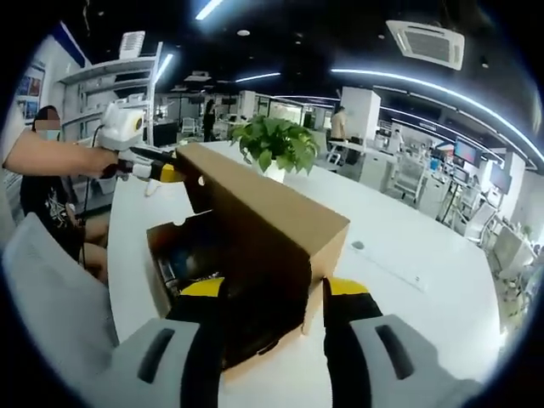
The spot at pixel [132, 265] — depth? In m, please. 0.293 meters.
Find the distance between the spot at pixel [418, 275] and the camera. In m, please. 0.341 meters.
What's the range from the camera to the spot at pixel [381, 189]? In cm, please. 276.1 centimeters.
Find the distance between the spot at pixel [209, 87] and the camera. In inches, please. 218.6 inches.
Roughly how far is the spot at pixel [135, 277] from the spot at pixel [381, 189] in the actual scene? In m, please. 3.354 meters.
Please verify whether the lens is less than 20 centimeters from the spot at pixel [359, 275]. No.
